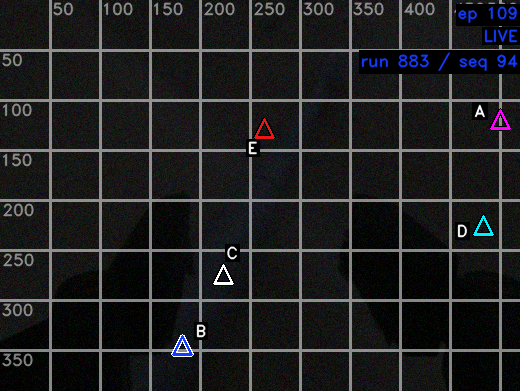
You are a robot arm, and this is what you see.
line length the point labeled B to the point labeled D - 14 centimeters
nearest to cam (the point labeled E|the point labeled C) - the point labeled C
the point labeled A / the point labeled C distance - 16 centimeters
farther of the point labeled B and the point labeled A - the point labeled A
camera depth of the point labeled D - 17 centimeters
